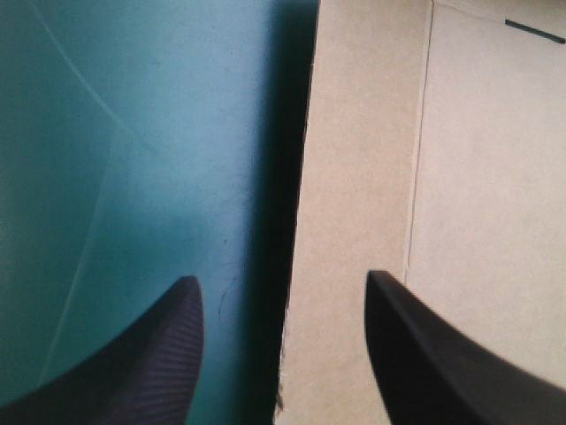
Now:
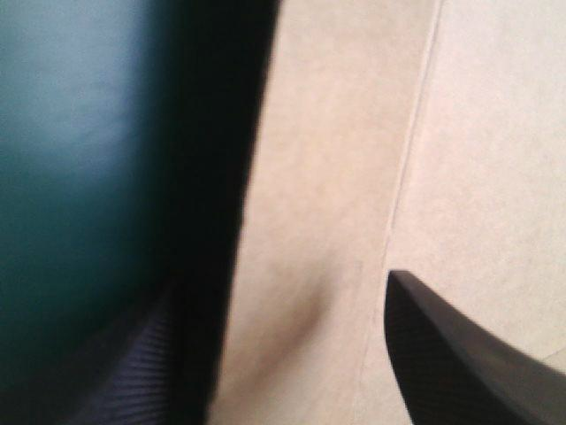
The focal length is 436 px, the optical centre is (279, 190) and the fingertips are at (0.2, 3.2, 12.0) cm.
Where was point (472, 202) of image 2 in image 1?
[478, 257]
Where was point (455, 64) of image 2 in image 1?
[439, 161]
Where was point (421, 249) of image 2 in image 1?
[436, 284]
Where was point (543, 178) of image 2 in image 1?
[551, 246]
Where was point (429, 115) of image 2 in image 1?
[425, 195]
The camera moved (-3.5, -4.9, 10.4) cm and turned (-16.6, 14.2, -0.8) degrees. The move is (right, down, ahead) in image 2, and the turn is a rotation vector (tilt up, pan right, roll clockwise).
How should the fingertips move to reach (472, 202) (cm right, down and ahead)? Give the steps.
Same point in image 1: (478, 257)
Lens distortion: small
Without the rotation = (478, 257) rotated by (16.6, -14.2, 0.8) degrees = (358, 131)
Disparity in x = 358 - 472 = -114 px
Pixels from centre = 358 - 279 = 79 px
Depth = (focal length * move right - pixels from centre * move ahead) / disparity = (436 * (-3.5) - 79 * 10.4) / (-114) = (-1526 - 821.6) / (-114) = -2347.6 / (-114) = 20.6 cm
Right of the camera = (x - centre x) * depth / focal length = (472 - 279) * 20.6 / 436 = 9.1 cm
Down from the camera = (y - centre y) * depth / focal length = (202 - 190) * 20.6 / 436 = 0.6 cm
Offset = (right, down, depth) - fingertips = (9.1, 0.6, 20.6) - (0.2, 3.2, 12.0) = (8.9, -2.6, 8.6) cm
Is that point where the fingertips would close? no
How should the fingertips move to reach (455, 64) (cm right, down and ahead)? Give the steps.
Same point in image 1: (439, 161)
Lens distortion: small
Without the rotation = (439, 161) rotated by (16.6, -14.2, 0.8) degrees = (331, 35)
Disparity in x = 331 - 455 = -124 px
Pixels from centre = 331 - 279 = 52 px
Depth = (focal length * move right - pixels from centre * move ahead) / disparity = (436 * (-3.5) - 52 * 10.4) / (-124) = (-1526 - 540.8) / (-124) = -2066.8 / (-124) = 16.7 cm
Right of the camera = (x - centre x) * depth / focal length = (455 - 279) * 16.7 / 436 = 6.7 cm
Down from the camera = (y - centre y) * depth / focal length = (64 - 190) * 16.7 / 436 = -4.8 cm
Offset = (right, down, depth) - fingertips = (6.7, -4.8, 16.7) - (0.2, 3.2, 12.0) = (6.5, -8.0, 4.7) cm
Is that point where the fingertips would close? no
